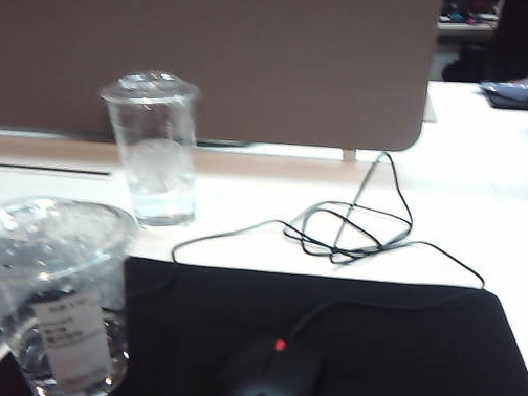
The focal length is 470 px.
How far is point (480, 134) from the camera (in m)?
0.864
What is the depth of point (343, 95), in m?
0.674
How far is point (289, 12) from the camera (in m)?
0.633
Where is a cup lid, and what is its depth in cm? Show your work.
Position in the image: (154, 86)
Edge pixels: (101, 88), (194, 85)
Size in the image = sqrt((194 - 101)^2 + (88 - 85)^2) = 93 px
Physical size: about 8.8 cm
Distance = focal length * physical size / size in the image = 470 * 8.8 / 93 = 44.5 cm
